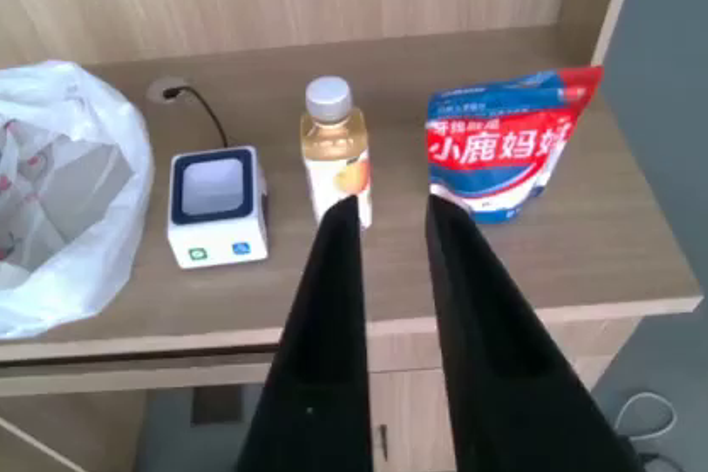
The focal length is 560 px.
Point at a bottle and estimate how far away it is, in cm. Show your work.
Pixel: (333, 143)
Opposite edges: (303, 156), (369, 150)
Size in pixels = √((369 − 303)² + (156 − 150)²) = 66 px
True size ≈ 6.0 cm
Distance = focal length × true size / size in pixels = 560 × 6.0 / 66 = 50.9 cm
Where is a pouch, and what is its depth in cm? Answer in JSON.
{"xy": [503, 143], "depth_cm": 53.7}
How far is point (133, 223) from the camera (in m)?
0.57
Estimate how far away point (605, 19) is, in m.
0.68
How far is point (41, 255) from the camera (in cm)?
60.8
